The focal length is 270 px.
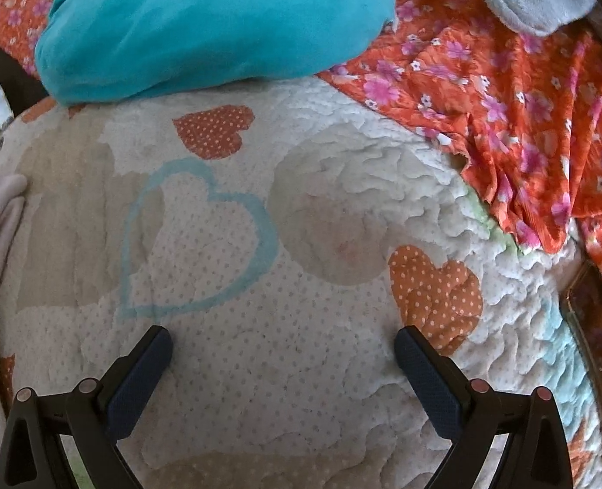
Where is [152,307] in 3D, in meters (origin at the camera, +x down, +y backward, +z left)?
(0.028, -0.104, 0.066)

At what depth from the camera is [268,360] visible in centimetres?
9.9

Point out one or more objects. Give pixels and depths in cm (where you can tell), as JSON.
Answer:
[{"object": "orange floral fabric", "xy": [550, 124]}, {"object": "quilt", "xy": [288, 386], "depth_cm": 9.4}]

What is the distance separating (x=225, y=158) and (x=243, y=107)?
0.057 m

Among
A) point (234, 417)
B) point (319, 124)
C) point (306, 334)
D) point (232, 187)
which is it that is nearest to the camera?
point (234, 417)

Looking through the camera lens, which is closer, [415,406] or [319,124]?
[415,406]

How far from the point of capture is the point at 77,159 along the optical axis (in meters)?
0.140

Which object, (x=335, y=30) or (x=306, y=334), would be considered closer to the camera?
(x=306, y=334)

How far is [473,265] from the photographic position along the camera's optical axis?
127 millimetres

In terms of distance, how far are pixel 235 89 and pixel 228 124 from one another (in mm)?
48

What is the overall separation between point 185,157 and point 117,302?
0.312 ft

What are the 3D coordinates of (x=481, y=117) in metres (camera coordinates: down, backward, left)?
(-0.097, -0.155, -0.140)

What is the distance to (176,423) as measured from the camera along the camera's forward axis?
0.262 ft

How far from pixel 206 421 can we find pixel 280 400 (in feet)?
0.101

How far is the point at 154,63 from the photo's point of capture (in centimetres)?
14.1

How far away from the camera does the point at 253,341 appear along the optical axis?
0.335 ft

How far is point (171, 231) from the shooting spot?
124mm

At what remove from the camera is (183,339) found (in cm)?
9.9
